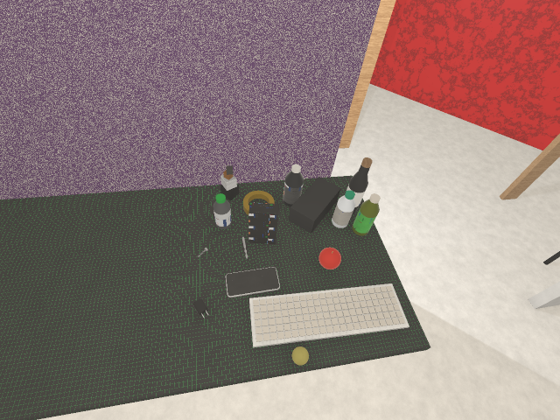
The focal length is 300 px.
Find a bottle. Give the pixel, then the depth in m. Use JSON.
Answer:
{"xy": [367, 215], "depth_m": 0.945}

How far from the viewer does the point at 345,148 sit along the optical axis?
272.0 cm

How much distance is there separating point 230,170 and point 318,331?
1.861 ft

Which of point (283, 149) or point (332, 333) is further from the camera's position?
point (283, 149)

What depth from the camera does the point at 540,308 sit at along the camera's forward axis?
6.065 feet

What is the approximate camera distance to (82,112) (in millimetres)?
1037

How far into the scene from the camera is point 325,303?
84.4 centimetres

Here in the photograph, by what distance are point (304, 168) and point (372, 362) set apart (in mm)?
1087

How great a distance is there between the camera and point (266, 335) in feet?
2.547

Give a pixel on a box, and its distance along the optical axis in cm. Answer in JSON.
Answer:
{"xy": [314, 205], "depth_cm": 100.2}

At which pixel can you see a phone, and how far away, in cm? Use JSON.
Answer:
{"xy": [252, 282], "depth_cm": 87.8}

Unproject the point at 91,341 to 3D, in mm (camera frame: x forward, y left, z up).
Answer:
(752, 477, -333)

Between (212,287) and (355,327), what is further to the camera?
(212,287)

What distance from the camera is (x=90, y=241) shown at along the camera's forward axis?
93.4 centimetres

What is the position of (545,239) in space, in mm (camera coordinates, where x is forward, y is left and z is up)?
(2208, -1974, -218)

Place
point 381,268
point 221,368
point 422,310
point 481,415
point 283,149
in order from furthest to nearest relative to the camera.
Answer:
point 422,310, point 481,415, point 283,149, point 381,268, point 221,368

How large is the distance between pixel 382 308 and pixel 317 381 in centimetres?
88.5

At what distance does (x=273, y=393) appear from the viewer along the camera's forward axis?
145.4 centimetres

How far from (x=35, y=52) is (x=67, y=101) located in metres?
0.162

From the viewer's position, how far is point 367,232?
101.7 centimetres
